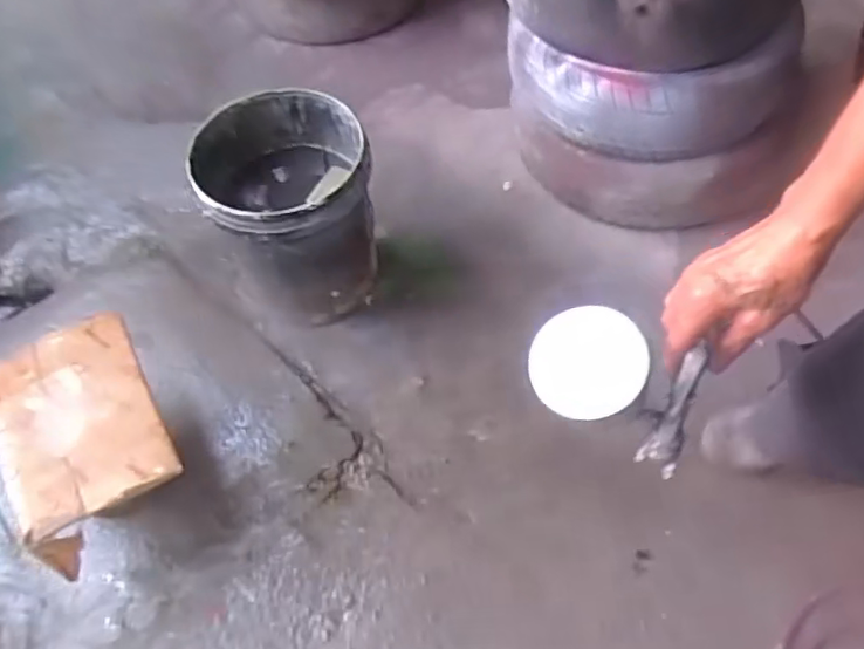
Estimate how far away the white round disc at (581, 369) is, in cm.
49.9
